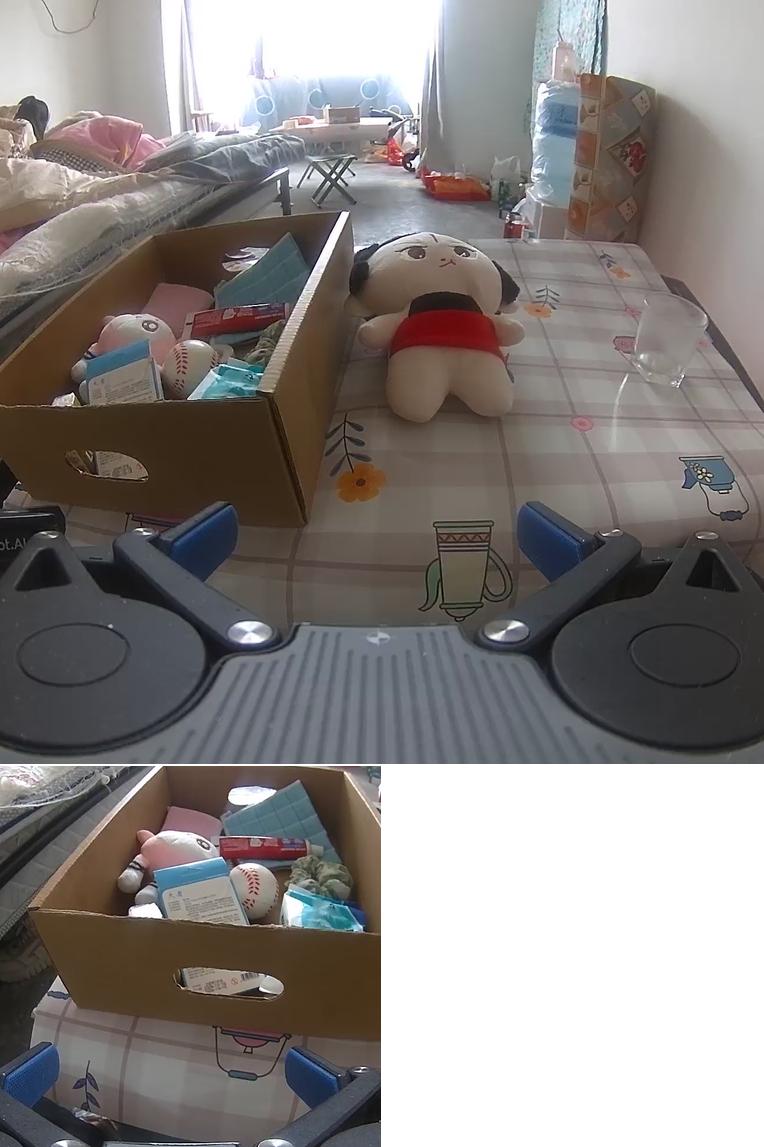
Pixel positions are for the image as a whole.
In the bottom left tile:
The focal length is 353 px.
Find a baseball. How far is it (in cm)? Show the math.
Pixel: (258, 886)
Endpoints: (246, 863), (268, 913)
Size in pixels = sqrt((268 - 246)**2 + (913 - 863)**2) = 55 px
True size ~ 5.4 cm
Distance from the camera = focal length * true size / size in pixels = 353 * 5.4 / 55 = 34.7 cm
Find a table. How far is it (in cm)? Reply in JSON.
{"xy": [171, 1077], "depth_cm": 26.6}
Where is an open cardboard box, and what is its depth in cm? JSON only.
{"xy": [236, 960], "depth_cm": 21.6}
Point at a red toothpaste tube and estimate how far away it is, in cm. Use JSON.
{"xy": [268, 848], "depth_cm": 41.1}
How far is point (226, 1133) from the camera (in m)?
0.241
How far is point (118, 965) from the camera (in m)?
0.247
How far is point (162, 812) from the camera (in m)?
0.460
